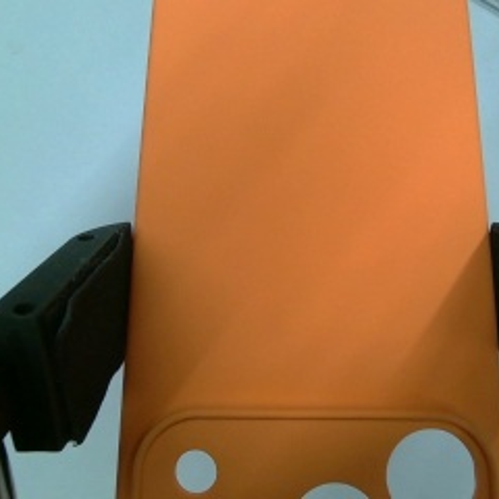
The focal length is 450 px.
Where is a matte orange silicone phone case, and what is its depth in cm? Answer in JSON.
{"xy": [312, 348], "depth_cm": 9.0}
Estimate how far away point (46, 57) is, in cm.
24.3
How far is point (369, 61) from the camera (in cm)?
10.1
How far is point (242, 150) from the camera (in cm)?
9.7
